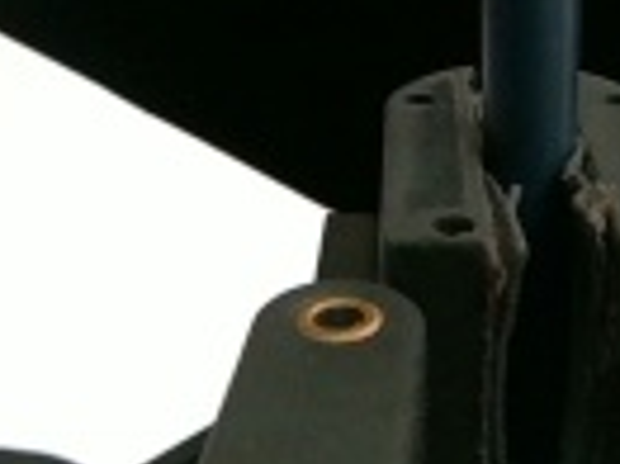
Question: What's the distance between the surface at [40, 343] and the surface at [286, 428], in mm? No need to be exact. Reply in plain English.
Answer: The Euclidean distance from the surface at [40, 343] to the surface at [286, 428] measures 304 mm.

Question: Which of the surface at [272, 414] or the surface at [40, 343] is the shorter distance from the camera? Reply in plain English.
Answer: Looking at the surface at [272, 414] and the surface at [40, 343], the camera sits closer to the surface at [272, 414].

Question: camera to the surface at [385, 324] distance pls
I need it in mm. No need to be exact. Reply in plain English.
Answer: Measured from the camera, the surface at [385, 324] is 71 mm away.

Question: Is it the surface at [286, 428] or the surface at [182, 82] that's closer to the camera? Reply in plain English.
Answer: The surface at [286, 428] and the surface at [182, 82] differ in depth, and the closer of them is the surface at [286, 428].

